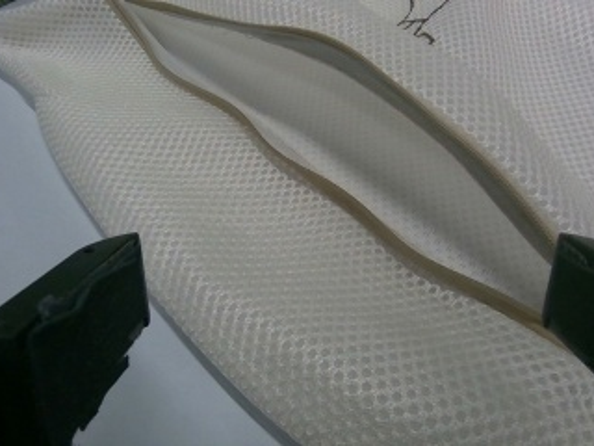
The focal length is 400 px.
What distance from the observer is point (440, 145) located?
150mm

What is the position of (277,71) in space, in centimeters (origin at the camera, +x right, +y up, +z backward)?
(-1.0, 7.7, -20.5)

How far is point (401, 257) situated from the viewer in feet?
0.497

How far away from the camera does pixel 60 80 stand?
227mm

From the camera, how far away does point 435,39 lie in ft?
0.724

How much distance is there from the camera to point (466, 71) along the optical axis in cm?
15.8

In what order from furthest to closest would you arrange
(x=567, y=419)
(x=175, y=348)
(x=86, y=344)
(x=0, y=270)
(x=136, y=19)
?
(x=136, y=19) > (x=0, y=270) > (x=175, y=348) > (x=567, y=419) > (x=86, y=344)

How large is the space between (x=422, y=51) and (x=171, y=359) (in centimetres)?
15.2

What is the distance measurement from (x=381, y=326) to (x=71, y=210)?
0.472 ft

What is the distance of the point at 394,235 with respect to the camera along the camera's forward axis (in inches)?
6.00

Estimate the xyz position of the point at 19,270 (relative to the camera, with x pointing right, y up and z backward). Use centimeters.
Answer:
(-11.5, -2.0, -16.9)

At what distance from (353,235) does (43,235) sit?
0.134m

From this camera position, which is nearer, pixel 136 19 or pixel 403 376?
pixel 403 376

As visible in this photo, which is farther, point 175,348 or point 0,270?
point 0,270

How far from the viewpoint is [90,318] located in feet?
0.230

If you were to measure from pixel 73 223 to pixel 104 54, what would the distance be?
11.1cm

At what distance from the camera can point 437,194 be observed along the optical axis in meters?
0.155
